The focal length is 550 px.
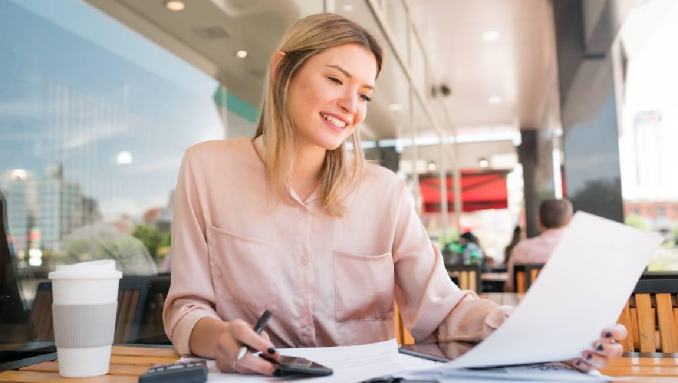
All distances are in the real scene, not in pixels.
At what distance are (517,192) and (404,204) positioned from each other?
40.1 ft

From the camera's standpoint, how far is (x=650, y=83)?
6008mm

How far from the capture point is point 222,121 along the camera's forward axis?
3.33 metres

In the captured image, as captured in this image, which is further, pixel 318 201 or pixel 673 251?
pixel 673 251

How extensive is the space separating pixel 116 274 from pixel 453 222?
10818 mm

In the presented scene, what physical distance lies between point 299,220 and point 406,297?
0.97 ft

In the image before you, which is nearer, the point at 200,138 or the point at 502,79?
the point at 200,138

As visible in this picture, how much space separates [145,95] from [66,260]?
41.8 inches

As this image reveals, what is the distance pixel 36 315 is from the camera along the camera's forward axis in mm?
1324

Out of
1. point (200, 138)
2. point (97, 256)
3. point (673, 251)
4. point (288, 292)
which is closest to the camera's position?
point (288, 292)

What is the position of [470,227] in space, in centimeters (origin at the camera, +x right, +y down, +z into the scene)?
(334, 91, 1391)

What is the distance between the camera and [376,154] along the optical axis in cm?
471

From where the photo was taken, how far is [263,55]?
10.5 feet

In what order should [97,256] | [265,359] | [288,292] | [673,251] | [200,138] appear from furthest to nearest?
1. [673,251]
2. [200,138]
3. [97,256]
4. [288,292]
5. [265,359]

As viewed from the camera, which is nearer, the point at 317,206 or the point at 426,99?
the point at 317,206

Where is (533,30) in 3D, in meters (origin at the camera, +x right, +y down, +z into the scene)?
(2.37, -1.97, 6.68)

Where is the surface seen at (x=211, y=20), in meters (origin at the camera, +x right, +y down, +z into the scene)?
(-0.69, -0.93, 2.97)

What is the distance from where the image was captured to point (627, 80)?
224 inches

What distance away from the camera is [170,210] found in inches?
122

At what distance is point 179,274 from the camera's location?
107 cm

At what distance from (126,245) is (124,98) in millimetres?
709

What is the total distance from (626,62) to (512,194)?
7.90 meters

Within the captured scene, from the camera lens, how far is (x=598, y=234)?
63cm
